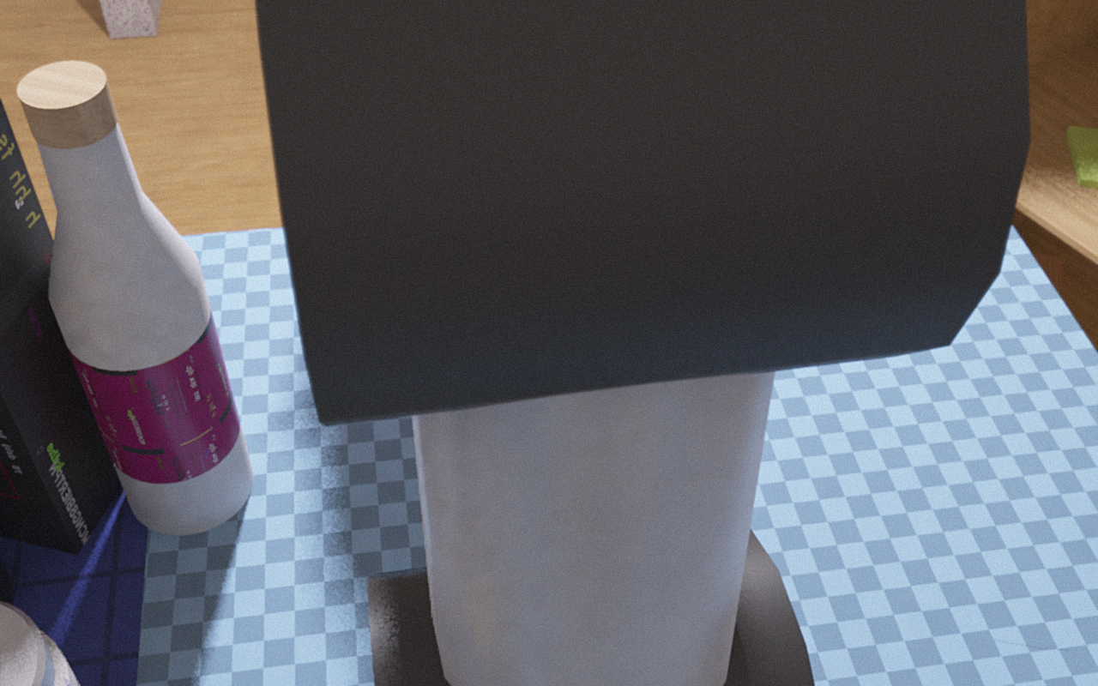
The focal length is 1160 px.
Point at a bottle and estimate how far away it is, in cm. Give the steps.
Position in the image: (135, 314)
Edge pixels: (58, 324), (200, 269)
Size in the image = √((200 - 58)² + (324 - 269)²) = 152 px
Real size ≈ 5.8 cm
Depth = focal length × real size / size in the image = 1160 × 5.8 / 152 = 44.3 cm
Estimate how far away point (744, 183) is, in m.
0.177
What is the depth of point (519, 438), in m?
0.226
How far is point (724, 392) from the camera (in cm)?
22.4
